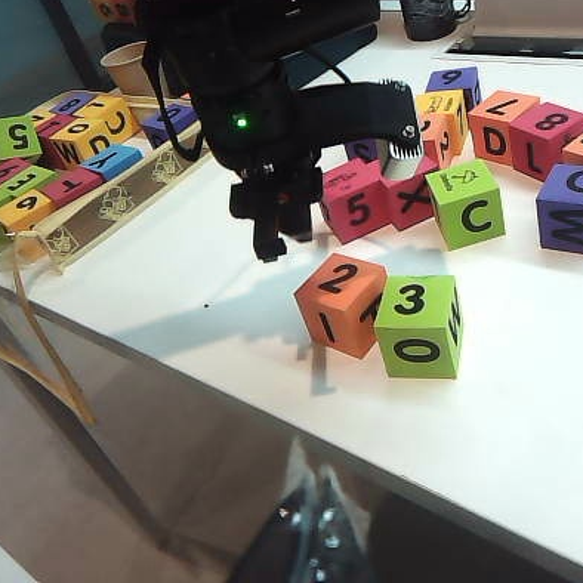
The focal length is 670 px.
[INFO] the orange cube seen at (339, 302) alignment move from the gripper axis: 24mm to the left / 214mm down
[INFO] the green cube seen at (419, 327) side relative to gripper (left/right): right
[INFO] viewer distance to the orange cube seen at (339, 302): 476mm
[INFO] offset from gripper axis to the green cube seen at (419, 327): 31mm to the right / 205mm down
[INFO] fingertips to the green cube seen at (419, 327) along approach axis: 278mm
